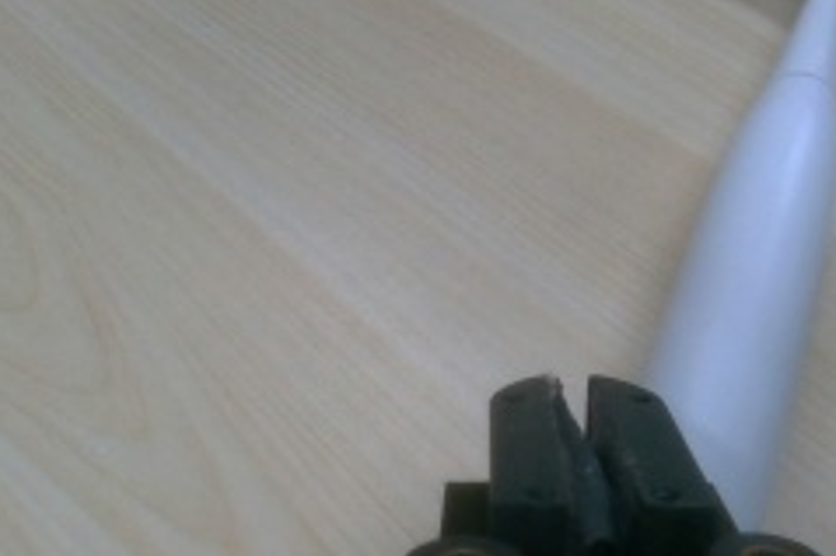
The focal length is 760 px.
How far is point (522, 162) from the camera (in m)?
0.17
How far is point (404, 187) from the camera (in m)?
0.17
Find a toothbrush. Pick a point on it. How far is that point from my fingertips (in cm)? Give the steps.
Where the fingertips would meet: at (559, 432), depth ≈ 11.2 cm
Toothbrush: at (729, 347), depth ≈ 12.8 cm
Forward = object depth - fingertip depth = 12.8 - 11.2 = 1.6 cm
Right of the fingertips ≈ 3.0 cm
Down from the fingertips ≈ -1.3 cm
Straight-line distance = √(forward² + right² + down²) = √(1.6² + 3.0² + (-1.3)²) = 3.6 cm
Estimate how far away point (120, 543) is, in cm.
13.7
